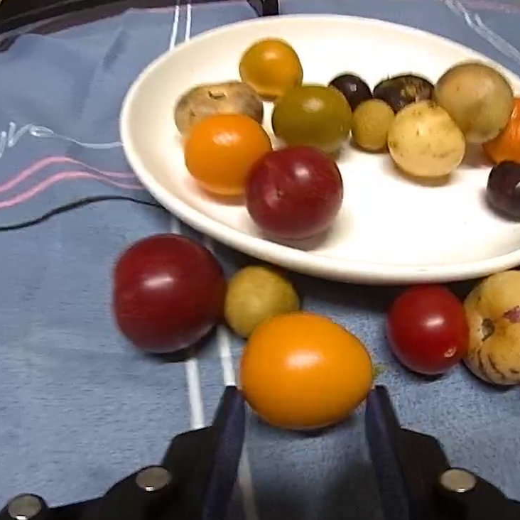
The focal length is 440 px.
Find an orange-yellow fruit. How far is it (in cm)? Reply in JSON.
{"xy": [305, 372], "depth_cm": 11.4}
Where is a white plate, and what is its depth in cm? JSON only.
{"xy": [400, 231], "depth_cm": 19.3}
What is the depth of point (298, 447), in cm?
13.7
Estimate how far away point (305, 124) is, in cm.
19.8
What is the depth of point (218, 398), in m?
0.146
